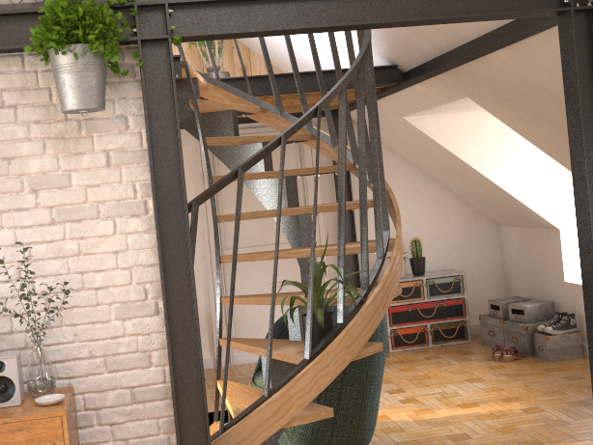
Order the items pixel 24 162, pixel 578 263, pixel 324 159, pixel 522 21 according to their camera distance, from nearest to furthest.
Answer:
1. pixel 24 162
2. pixel 522 21
3. pixel 578 263
4. pixel 324 159

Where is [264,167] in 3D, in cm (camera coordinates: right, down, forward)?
(-20, -34, 525)

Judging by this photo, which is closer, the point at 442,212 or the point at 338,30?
the point at 338,30

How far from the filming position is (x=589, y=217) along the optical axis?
3.86 meters

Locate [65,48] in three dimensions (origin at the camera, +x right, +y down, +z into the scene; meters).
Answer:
(-0.88, -0.66, 3.20)

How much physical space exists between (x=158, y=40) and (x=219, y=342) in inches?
75.7

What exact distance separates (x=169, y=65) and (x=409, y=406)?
12.2 feet

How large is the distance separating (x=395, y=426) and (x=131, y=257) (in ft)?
9.73

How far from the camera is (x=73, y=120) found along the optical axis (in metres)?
3.51

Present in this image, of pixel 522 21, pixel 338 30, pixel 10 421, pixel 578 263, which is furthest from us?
pixel 578 263

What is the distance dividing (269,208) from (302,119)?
1.36 m

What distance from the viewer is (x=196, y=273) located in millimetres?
8342

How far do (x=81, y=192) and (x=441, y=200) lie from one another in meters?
5.78

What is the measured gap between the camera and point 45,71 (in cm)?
348

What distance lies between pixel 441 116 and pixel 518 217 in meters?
1.40

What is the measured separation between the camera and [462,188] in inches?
332

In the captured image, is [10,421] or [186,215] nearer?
[10,421]

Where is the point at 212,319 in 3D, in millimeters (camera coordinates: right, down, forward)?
(-817, 941, 8353)

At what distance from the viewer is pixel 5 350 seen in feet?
11.4

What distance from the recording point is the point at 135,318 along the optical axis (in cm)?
358

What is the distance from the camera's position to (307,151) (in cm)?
849

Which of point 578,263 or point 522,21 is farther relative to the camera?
point 578,263

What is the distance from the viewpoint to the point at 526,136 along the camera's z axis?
5989 mm
